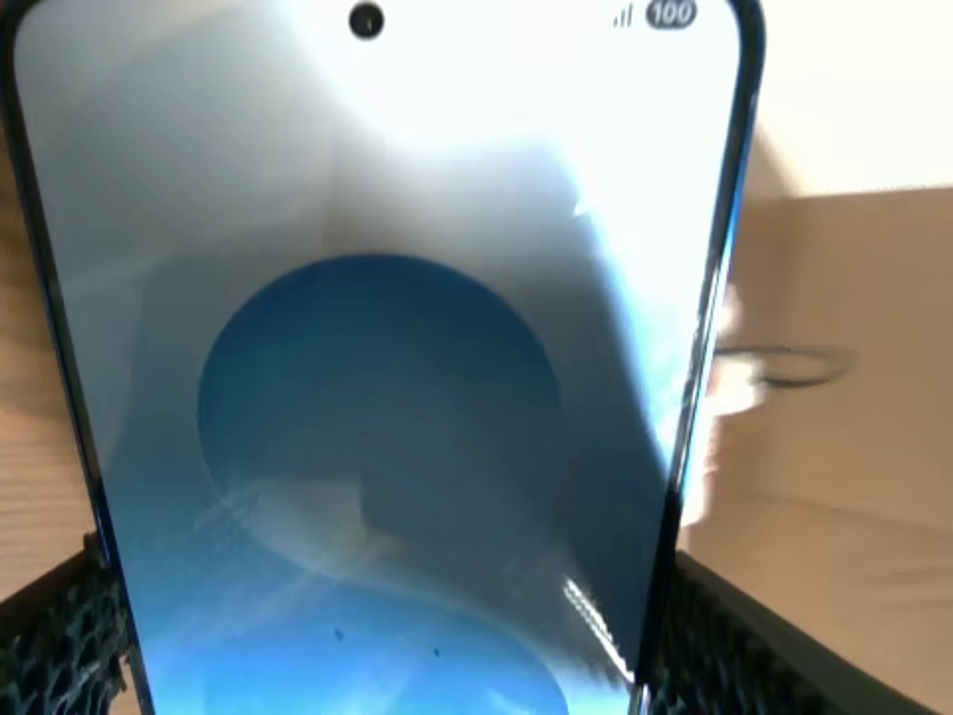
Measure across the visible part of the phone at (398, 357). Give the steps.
True span ≈ 7.8 cm
Edges: (60, 357), (707, 357)
Span in the image = 707 - 60 = 647 px
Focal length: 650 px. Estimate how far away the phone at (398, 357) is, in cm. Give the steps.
Distance = focal length * true span / span in the image = 650 * 7.8 / 647 = 7.8 cm
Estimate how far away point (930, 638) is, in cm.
72.7
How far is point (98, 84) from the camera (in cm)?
6.8
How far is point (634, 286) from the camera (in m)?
0.073
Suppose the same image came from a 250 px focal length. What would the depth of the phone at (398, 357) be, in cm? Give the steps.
Distance = focal length * true span / span in the image = 250 * 7.8 / 647 = 3.0 cm
